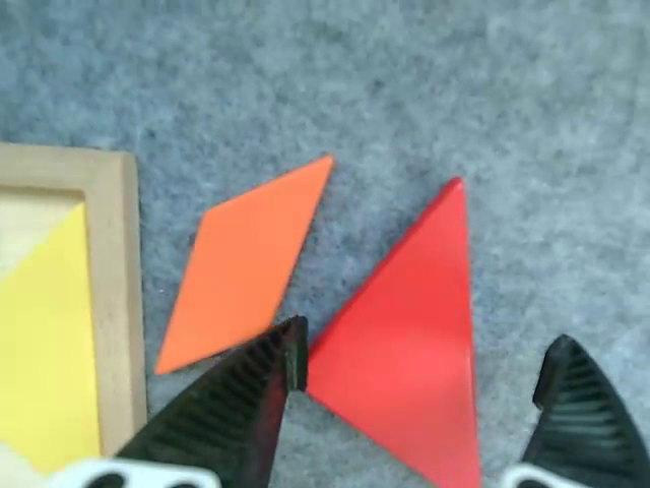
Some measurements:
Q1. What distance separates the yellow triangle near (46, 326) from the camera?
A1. From where the picture was taken, the yellow triangle near (46, 326) is about 121 millimeters away.

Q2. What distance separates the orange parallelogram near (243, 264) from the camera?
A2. From where the picture was taken, the orange parallelogram near (243, 264) is about 115 millimeters away.

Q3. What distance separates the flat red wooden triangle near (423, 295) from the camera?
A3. From where the picture was taken, the flat red wooden triangle near (423, 295) is about 113 millimeters away.

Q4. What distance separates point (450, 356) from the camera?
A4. From where the picture was taken, point (450, 356) is about 117 millimeters away.

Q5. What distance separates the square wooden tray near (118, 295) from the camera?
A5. From where the picture was taken, the square wooden tray near (118, 295) is about 118 millimeters away.

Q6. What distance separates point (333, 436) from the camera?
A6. From where the picture was taken, point (333, 436) is about 136 millimeters away.

